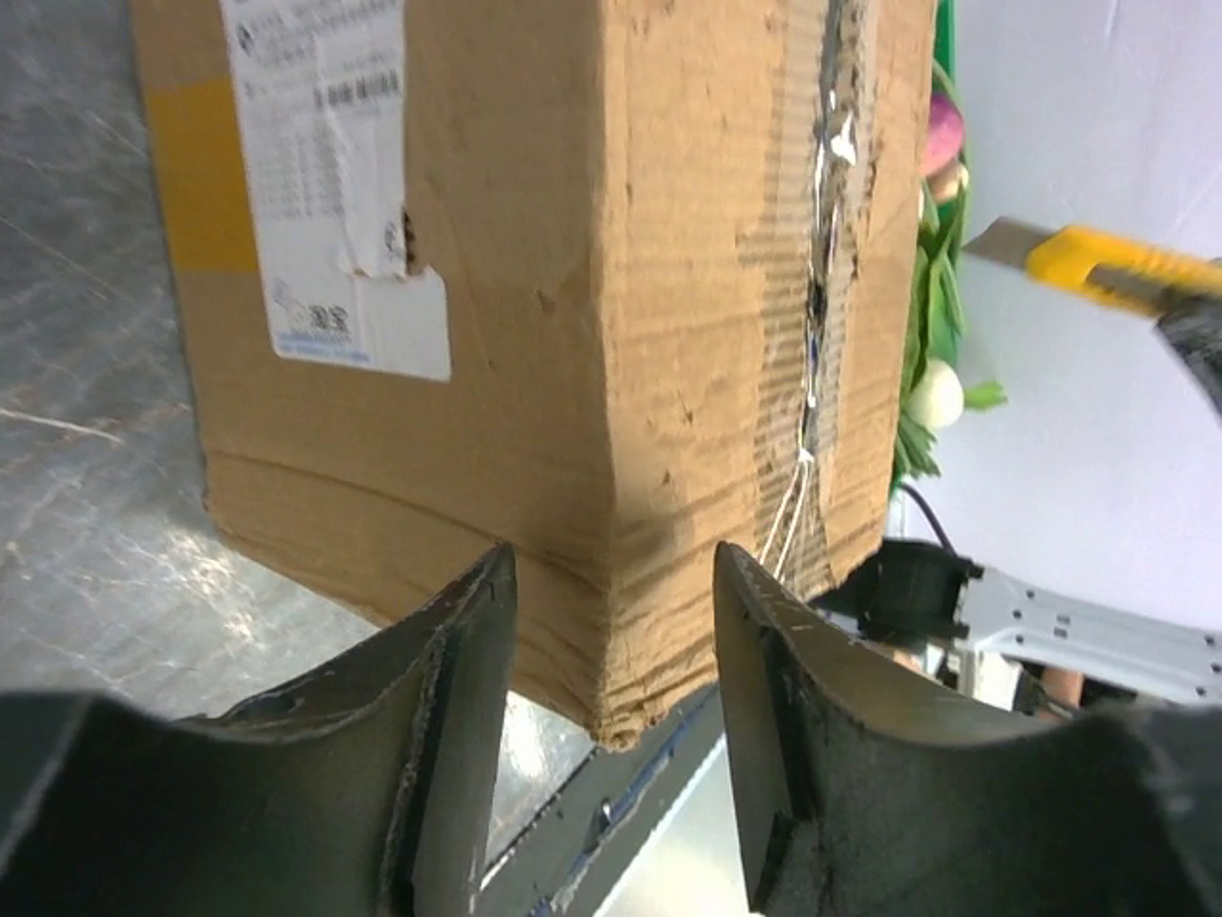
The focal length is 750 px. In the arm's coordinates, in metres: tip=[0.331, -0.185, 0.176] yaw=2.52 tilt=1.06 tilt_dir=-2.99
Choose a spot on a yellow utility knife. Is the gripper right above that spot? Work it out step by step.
Yellow utility knife: pixel (1138, 277)
Going straight down, the gripper lands at: (611, 558)
Error right in the picture ≈ 0.161 m
Error up in the picture ≈ 0.057 m
Picture right, in the arm's axes = (cos(yaw), sin(yaw)) = (cos(2.52), sin(2.52)) = (-0.813, 0.582)
Picture up, in the arm's axes = (-sin(yaw), cos(yaw)) = (-0.582, -0.813)
Move = error right · picture right + error up · picture up = 0.161 · (-0.813, 0.582) + 0.057 · (-0.582, -0.813) = (-0.164, 0.047) m
Goal = tip + move = (0.331, -0.185) + (-0.164, 0.047) = (0.167, -0.138) m
Distance to move = √((-0.164)² + 0.047²) = 0.171 m
Lined up (within 0.02 m)? 0.171 ≥ 0.02, so no
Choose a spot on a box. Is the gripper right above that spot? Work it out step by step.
Box: pixel (520, 325)
Going straight down, the gripper lands at: (611, 558)
Error right in the picture ≈ -0.010 m
Error up in the picture ≈ 0.045 m
Picture right, in the arm's axes = (cos(yaw), sin(yaw)) = (cos(2.52), sin(2.52)) = (-0.813, 0.582)
Picture up, in the arm's axes = (-sin(yaw), cos(yaw)) = (-0.582, -0.813)
Move = error right · picture right + error up · picture up = -0.010 · (-0.813, 0.582) + 0.045 · (-0.582, -0.813) = (-0.018, -0.042) m
Goal = tip + move = (0.331, -0.185) + (-0.018, -0.042) = (0.313, -0.227) m
Distance to move = √((-0.018)² + (-0.042)²) = 0.046 m
Lined up (within 0.02 m)? 0.046 ≥ 0.02, so no
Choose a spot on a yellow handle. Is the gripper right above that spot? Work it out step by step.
Yellow handle: pixel (1062, 262)
Going straight down, the gripper lands at: (611, 558)
Error right in the picture ≈ 0.159 m
Error up in the picture ≈ 0.062 m
Picture right, in the arm's axes = (cos(yaw), sin(yaw)) = (cos(2.52), sin(2.52)) = (-0.813, 0.582)
Picture up, in the arm's axes = (-sin(yaw), cos(yaw)) = (-0.582, -0.813)
Move = error right · picture right + error up · picture up = 0.159 · (-0.813, 0.582) + 0.062 · (-0.582, -0.813) = (-0.165, 0.042) m
Goal = tip + move = (0.331, -0.185) + (-0.165, 0.042) = (0.166, -0.143) m
Distance to move = √((-0.165)² + 0.042²) = 0.170 m
Lined up (within 0.02 m)? 0.170 ≥ 0.02, so no
